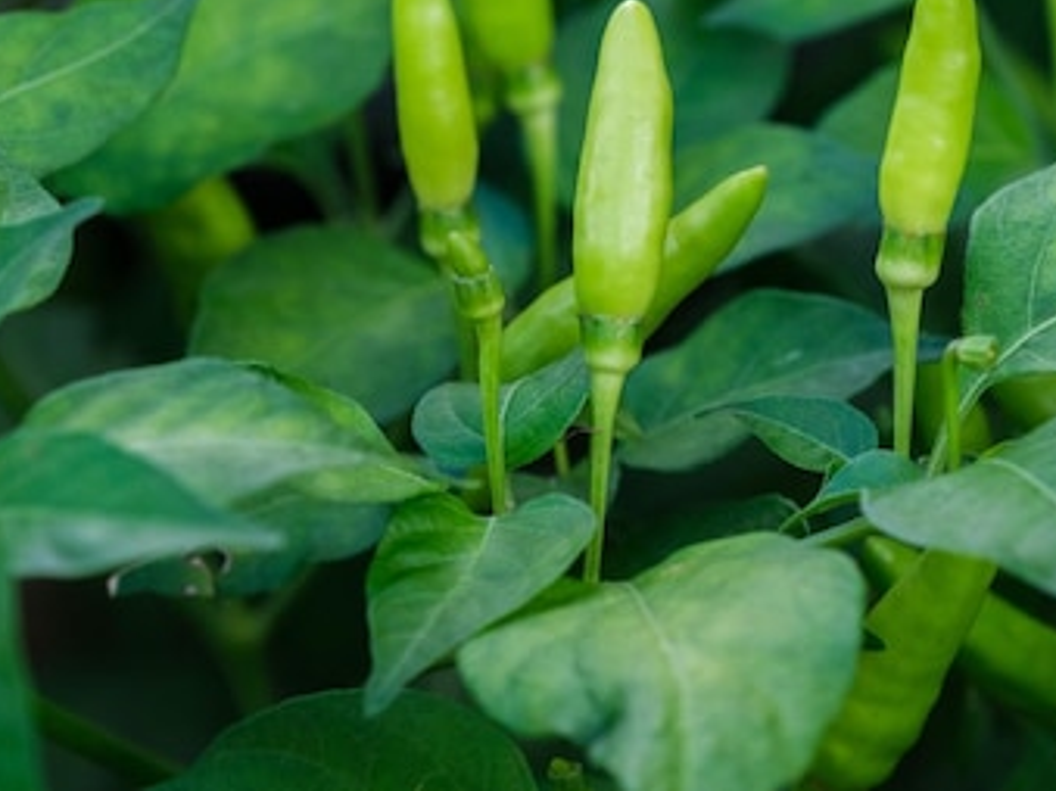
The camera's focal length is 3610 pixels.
[request] How wide does the hand have to open to take the slender chili pepper at x=618, y=222? Use centimetres.
[reply] 0.9
[request] What's the depth to the slender chili pepper at x=618, y=222? Use centimetres.
[reply] 36.0
[request] What's the span of the slender chili pepper at x=618, y=222 along its longest direction? Use centimetres.
[reply] 5.8
